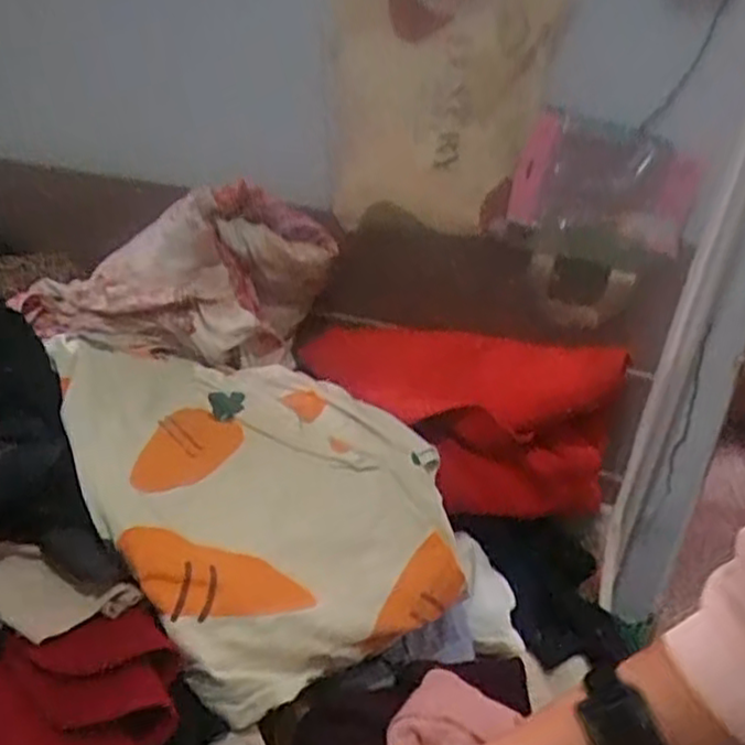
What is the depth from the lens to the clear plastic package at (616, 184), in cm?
107.5
